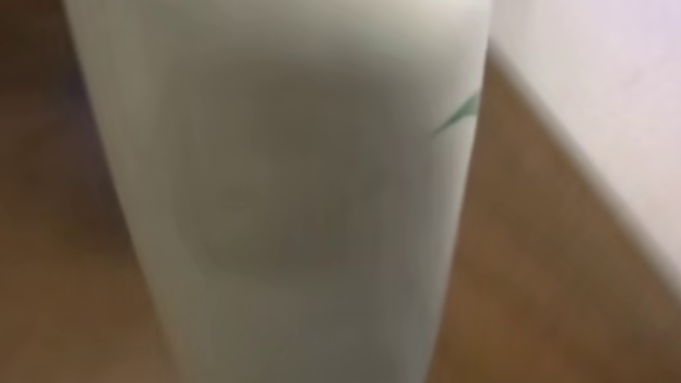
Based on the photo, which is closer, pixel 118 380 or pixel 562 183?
pixel 118 380

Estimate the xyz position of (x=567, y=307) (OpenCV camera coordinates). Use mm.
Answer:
(146, 75, 306)

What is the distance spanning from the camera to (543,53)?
26.4 centimetres

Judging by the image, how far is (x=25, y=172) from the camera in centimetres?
14.3

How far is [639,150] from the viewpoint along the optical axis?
292 millimetres

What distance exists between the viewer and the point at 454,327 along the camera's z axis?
0.812 feet

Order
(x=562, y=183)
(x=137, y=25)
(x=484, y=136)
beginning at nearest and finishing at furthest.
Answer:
(x=137, y=25)
(x=484, y=136)
(x=562, y=183)

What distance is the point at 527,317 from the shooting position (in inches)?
11.14

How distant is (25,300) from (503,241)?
0.771 ft

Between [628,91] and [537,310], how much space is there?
0.13 meters

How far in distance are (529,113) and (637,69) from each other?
6.0cm

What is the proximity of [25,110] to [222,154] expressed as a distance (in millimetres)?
89

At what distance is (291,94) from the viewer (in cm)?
9.8

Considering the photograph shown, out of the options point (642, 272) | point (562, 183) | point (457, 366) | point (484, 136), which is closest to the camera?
point (457, 366)

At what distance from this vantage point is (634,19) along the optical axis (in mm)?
225

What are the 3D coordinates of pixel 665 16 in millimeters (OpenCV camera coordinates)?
(143, -77, 218)

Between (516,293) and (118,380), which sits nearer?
(118,380)

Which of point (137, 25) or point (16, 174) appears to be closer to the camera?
point (137, 25)

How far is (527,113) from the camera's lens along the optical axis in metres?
0.29

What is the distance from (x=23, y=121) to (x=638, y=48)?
0.870 ft

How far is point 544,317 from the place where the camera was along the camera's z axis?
29.2 centimetres

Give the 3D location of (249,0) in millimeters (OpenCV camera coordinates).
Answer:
(-18, -37, 91)

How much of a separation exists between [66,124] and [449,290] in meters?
0.19
